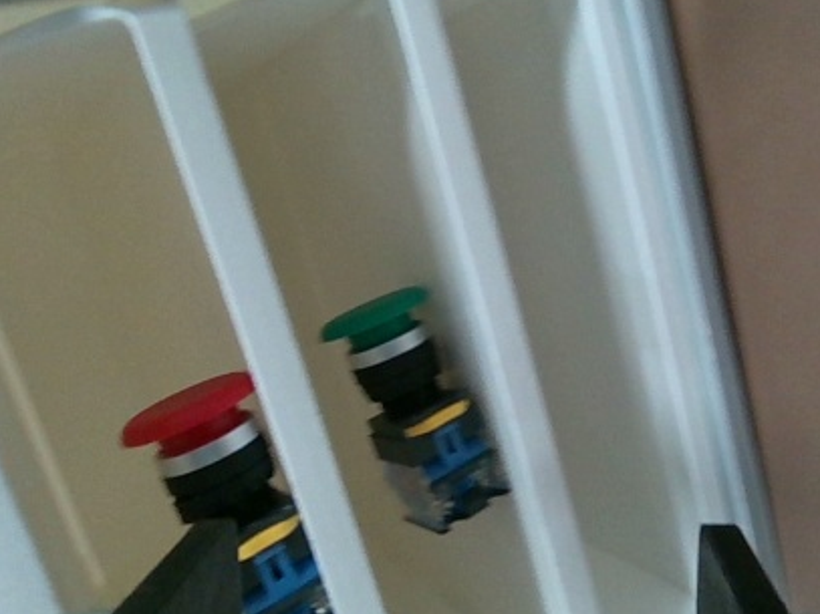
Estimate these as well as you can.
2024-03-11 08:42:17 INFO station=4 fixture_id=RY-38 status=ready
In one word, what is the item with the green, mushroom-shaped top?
Button
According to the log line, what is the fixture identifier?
It is RY-38.
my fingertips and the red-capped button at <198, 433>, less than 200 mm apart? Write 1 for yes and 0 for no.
1
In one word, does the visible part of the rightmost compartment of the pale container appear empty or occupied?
Empty
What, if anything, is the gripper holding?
The gripper is not holding anything.
